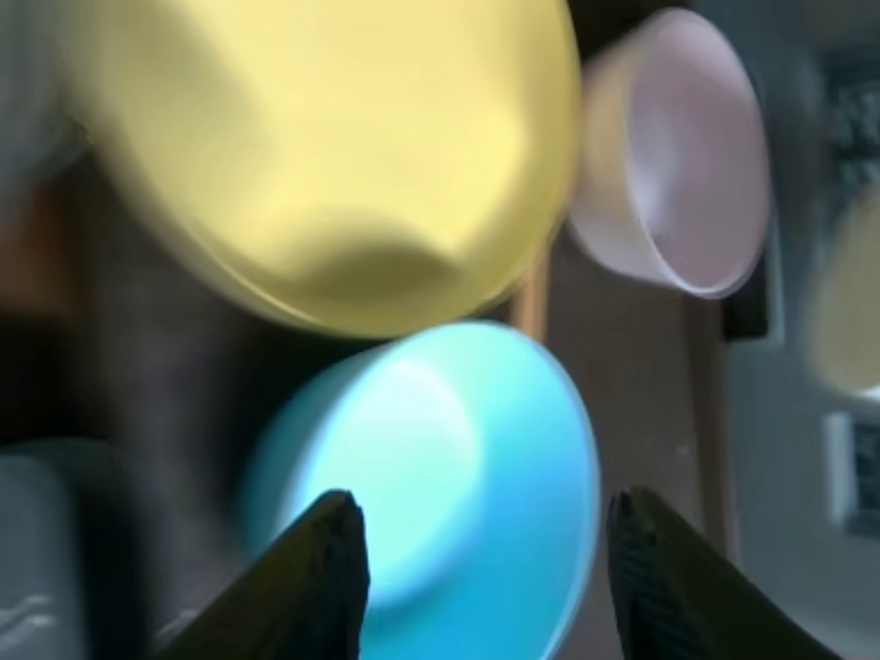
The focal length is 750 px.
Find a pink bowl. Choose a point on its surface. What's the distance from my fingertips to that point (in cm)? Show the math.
Where the fingertips would meet: at (470, 527), depth: about 9.5 cm
Pink bowl: at (670, 149), depth: about 37.1 cm
Forward = object depth - fingertip depth = 37.1 - 9.5 = 27.6 cm
Right of the fingertips: about 9.7 cm
Down from the fingertips: about -9.1 cm
Total distance = sqrt(forward^2 + right^2 + down^2) = sqrt(27.6^2 + 9.7^2 + (-9.1)^2) = 30.6 cm
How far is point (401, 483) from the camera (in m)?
0.255
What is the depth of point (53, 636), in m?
0.184
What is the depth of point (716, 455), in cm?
40.1
